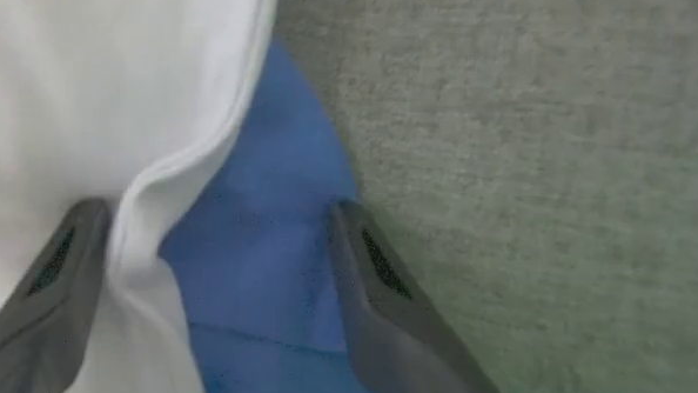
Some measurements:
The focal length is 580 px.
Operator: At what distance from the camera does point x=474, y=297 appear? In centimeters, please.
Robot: about 9.3 centimeters
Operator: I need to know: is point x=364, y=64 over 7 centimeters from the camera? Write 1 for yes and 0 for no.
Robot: 1
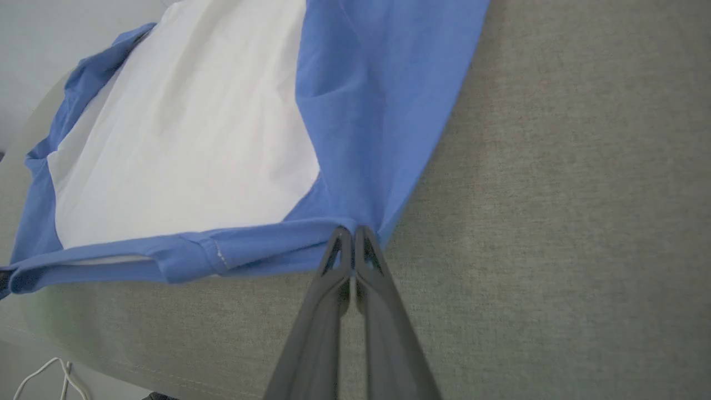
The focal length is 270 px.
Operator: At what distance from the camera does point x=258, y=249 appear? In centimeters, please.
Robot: about 14.2 centimeters
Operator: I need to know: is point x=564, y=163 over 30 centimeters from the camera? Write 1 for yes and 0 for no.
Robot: 0
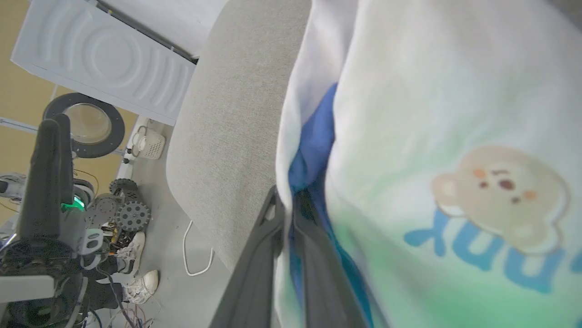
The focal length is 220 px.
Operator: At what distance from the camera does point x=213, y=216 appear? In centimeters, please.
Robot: about 29.6 centimeters
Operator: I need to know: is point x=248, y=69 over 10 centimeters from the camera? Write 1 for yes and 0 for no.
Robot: 1
